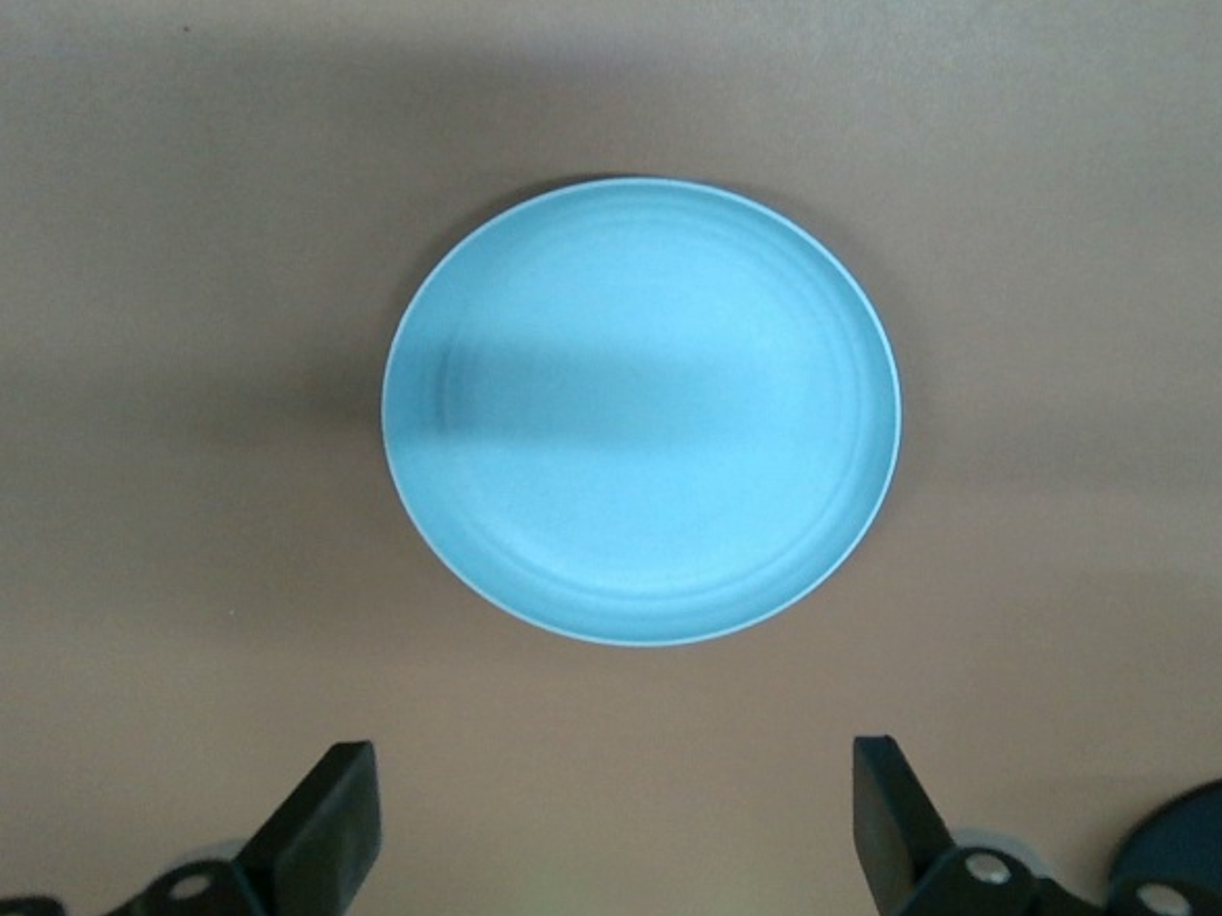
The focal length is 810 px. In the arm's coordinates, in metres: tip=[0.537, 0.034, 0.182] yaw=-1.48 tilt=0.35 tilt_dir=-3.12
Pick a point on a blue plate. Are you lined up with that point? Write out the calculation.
Blue plate: at (642, 411)
Going straight down, the gripper lands at: (650, 402)
Gap right in the picture ≈ -0.003 m
Gap up in the picture ≈ -0.004 m
Picture right, in the arm's axes = (cos(yaw), sin(yaw)) = (cos(-1.48), sin(-1.48)) = (0.091, -0.996)
Picture up, in the arm's axes = (-sin(yaw), cos(yaw)) = (0.996, 0.091)
Move = gap right * picture right + gap up * picture up = -0.003 * (0.091, -0.996) + (-0.004) * (0.996, 0.091) = (-0.004, 0.003) m
Goal = tip + move = (0.537, 0.034) + (-0.004, 0.003) = (0.533, 0.037) m
Distance to move = sqrt((-0.004)^2 + 0.003^2) = 0.005 m
Lined up (within 0.02 m)? 0.005 < 0.02, so yes
